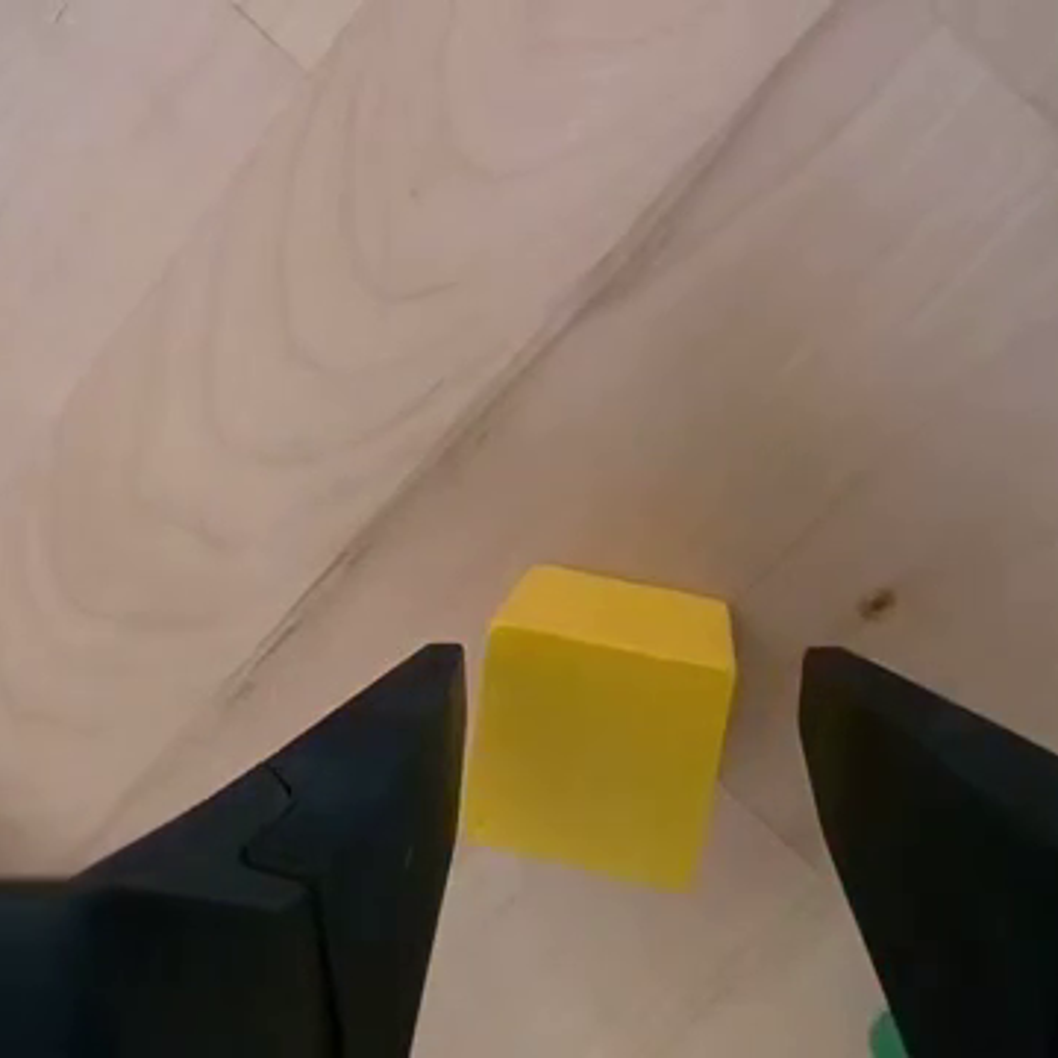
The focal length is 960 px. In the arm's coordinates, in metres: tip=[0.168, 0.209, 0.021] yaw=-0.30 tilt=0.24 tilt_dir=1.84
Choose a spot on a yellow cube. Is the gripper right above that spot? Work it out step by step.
Yellow cube: pixel (606, 721)
Going straight down, the gripper lands at: (633, 704)
Error right in the picture ≈ -0.003 m
Error up in the picture ≈ -0.002 m
Picture right, in the arm's axes = (cos(yaw), sin(yaw)) = (cos(-0.30), sin(-0.30)) = (0.955, -0.296)
Picture up, in the arm's axes = (-sin(yaw), cos(yaw)) = (0.296, 0.955)
Move = error right × picture right + error up × picture up = -0.003 × (0.955, -0.296) + (-0.002) × (0.296, 0.955) = (-0.003, -0.001) m
Goal = tip + move = (0.168, 0.209) + (-0.003, -0.001) = (0.165, 0.208) m
Length of the move = √((-0.003)² + (-0.001)²) = 0.003 m
Lined up (within 0.02 m)? 0.003 < 0.02, so yes
